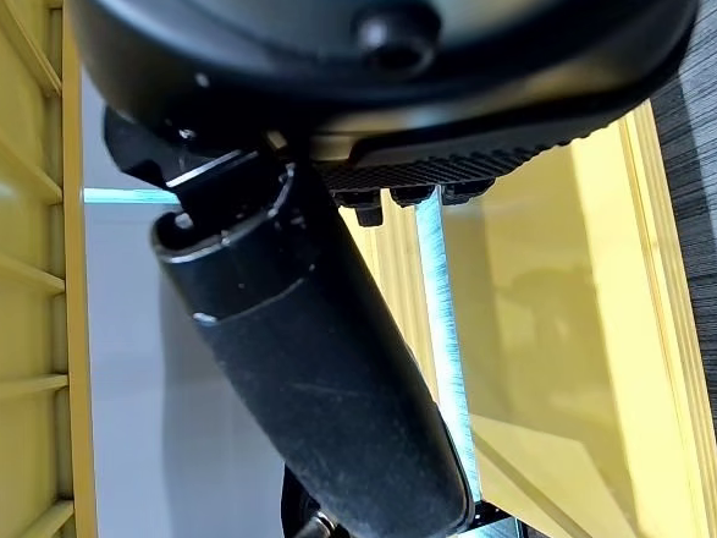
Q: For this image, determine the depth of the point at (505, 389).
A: 74.8 cm
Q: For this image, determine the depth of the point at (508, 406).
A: 73.9 cm
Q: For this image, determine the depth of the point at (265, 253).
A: 6.1 cm
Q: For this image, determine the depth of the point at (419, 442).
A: 8.2 cm
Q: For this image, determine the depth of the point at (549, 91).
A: 5.5 cm
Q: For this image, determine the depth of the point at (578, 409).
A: 59.0 cm
